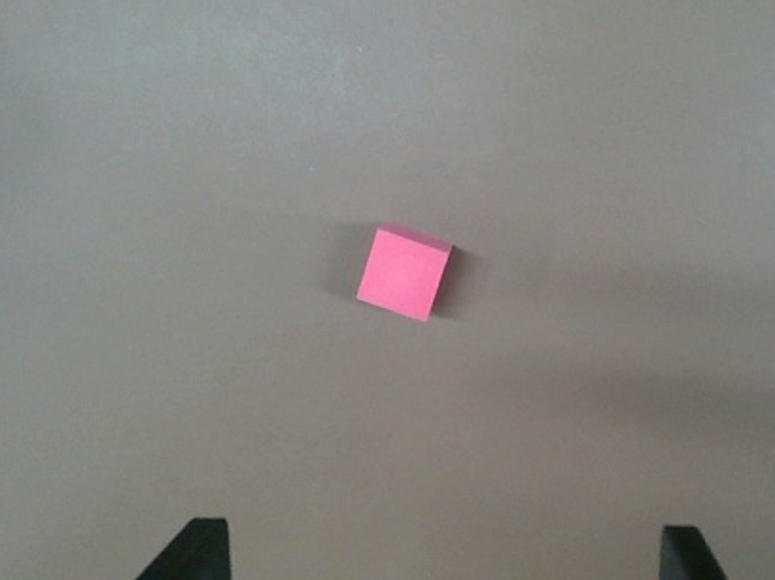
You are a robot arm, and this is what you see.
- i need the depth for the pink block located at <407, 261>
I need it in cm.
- It's 57.8 cm away.
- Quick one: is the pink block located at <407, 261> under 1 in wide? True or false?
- False
